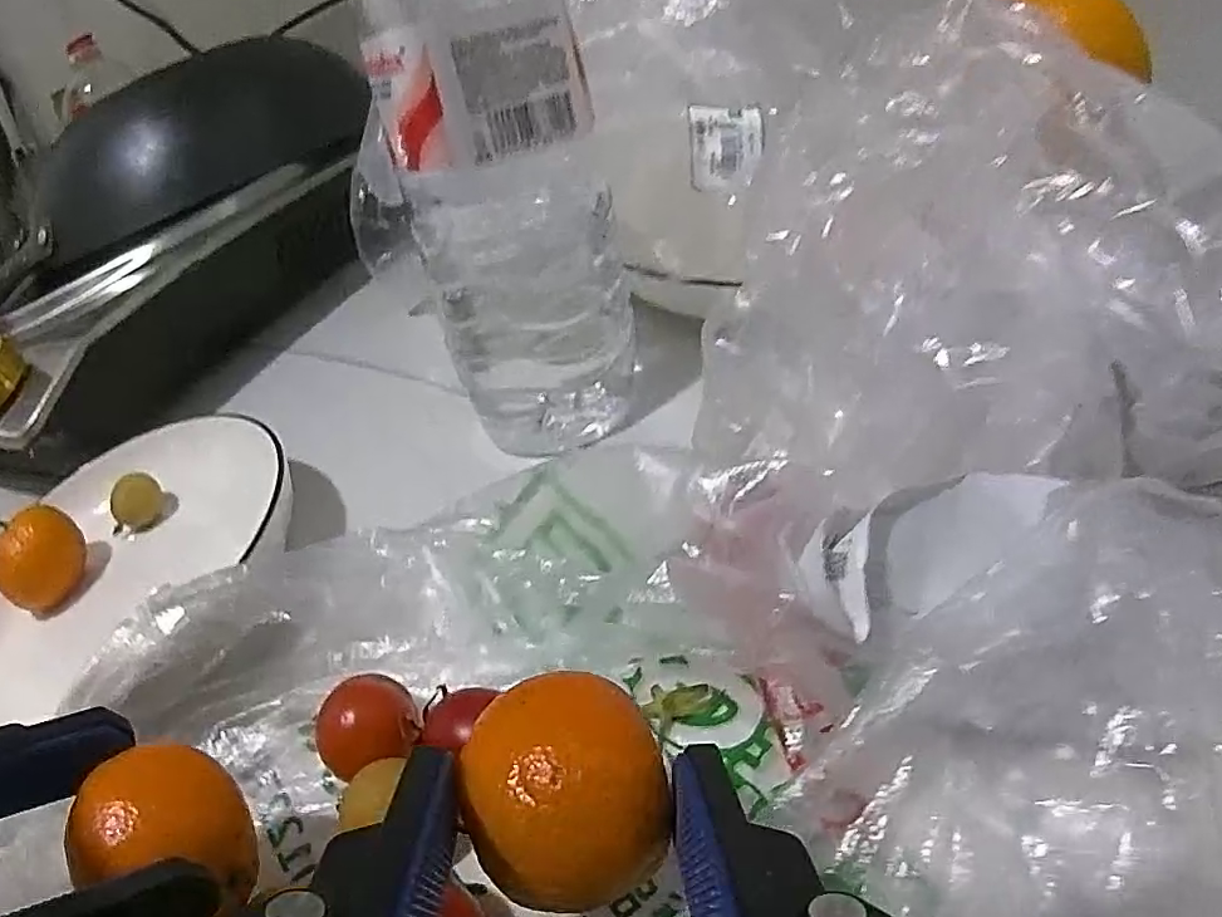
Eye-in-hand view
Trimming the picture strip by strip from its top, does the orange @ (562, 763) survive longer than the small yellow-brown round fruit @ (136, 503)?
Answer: yes
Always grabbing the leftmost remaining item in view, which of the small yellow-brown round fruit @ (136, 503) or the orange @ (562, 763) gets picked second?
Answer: the orange
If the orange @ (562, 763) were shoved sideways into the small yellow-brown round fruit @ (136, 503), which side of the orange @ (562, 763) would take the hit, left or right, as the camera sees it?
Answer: left
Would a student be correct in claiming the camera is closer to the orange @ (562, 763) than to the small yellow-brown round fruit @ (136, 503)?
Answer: yes
